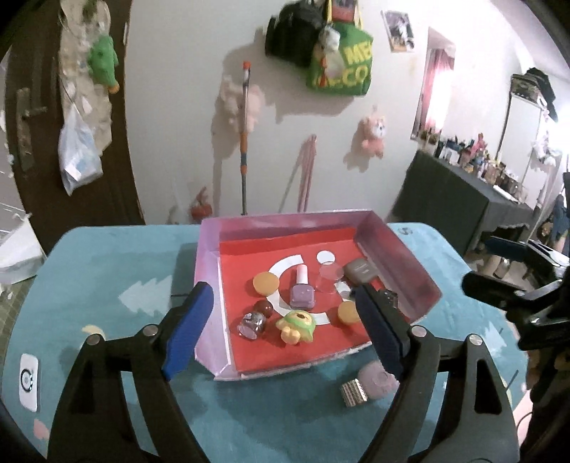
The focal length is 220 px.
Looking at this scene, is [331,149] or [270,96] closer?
[270,96]

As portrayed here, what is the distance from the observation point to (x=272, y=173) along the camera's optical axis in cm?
125.6

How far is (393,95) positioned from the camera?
3.398 feet

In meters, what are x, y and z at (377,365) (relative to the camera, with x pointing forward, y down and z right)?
(0.206, 0.164, 0.112)

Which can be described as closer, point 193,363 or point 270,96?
point 193,363

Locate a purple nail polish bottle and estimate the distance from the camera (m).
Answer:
(302, 292), 0.295 m

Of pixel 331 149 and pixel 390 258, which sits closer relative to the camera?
pixel 390 258

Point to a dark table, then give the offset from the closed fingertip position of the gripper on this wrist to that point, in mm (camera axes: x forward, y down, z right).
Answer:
(449,207), offset (884, -153, 974)

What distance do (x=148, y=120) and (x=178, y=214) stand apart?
62.6cm

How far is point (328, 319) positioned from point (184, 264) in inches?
9.58

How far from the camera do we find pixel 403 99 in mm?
1052

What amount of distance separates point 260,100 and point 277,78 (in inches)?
5.86

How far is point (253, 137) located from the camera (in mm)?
1109

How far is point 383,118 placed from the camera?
1102 mm

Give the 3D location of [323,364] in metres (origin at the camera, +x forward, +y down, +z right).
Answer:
(0.228, 0.167, 0.049)

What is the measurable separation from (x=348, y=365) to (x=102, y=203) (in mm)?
1133

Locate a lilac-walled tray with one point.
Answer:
[207, 256]

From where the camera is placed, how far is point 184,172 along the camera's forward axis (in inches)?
45.72

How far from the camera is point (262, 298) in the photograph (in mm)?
302

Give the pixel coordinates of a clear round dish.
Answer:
[331,274]

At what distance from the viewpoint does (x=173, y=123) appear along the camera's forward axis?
3.217 feet
